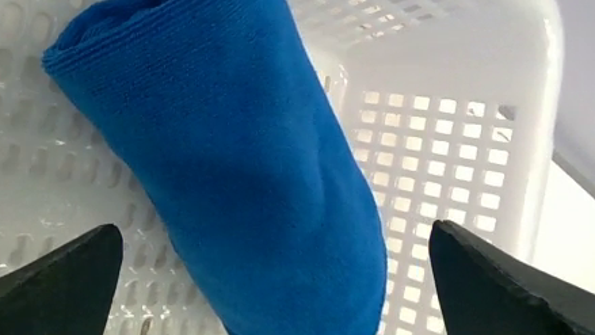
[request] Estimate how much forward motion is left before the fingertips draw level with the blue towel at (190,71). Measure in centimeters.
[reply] That'd be 3.1 cm.
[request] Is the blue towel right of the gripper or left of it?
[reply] The answer is left.
